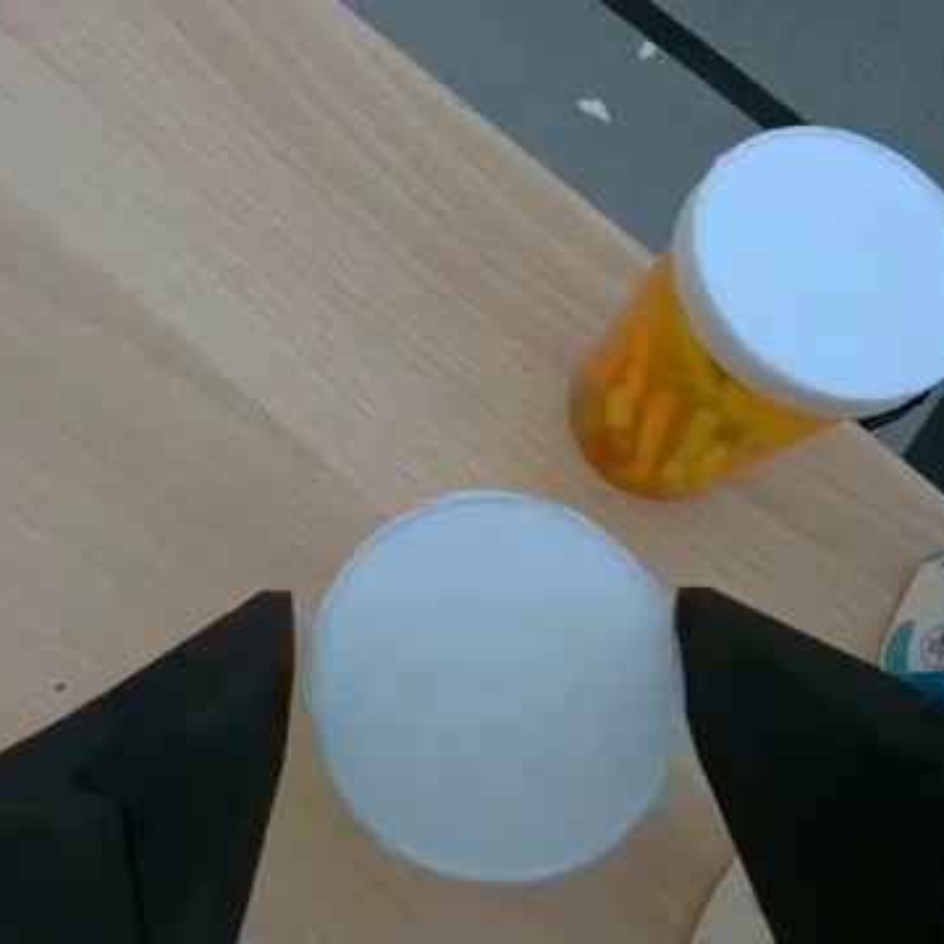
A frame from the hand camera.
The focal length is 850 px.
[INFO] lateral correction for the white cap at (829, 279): Right.
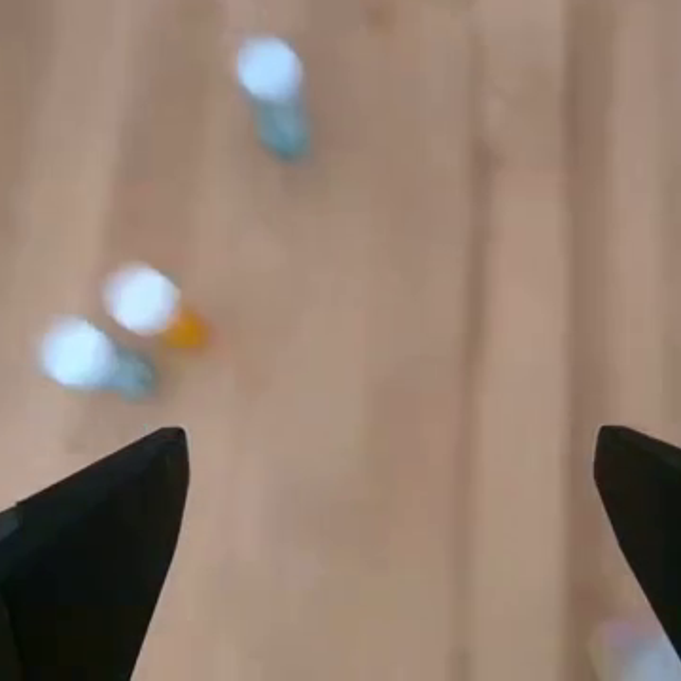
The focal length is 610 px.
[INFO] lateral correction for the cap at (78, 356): Left.
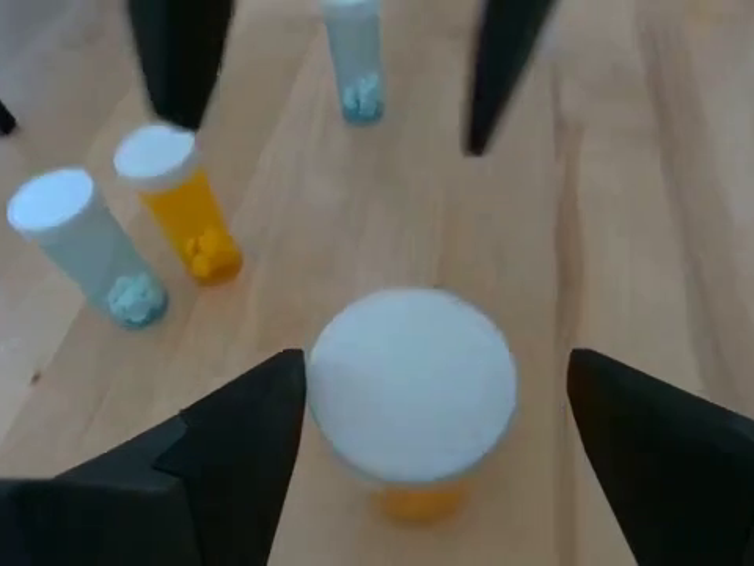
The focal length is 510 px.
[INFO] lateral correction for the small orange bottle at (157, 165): Left.
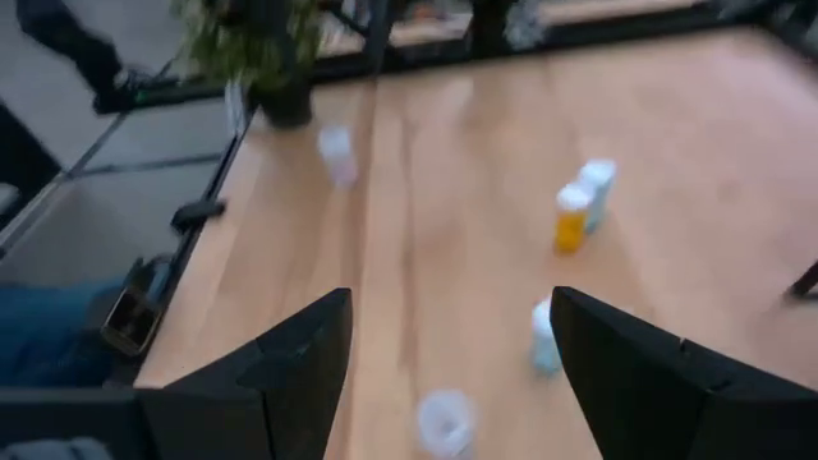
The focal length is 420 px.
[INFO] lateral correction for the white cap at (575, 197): Right.
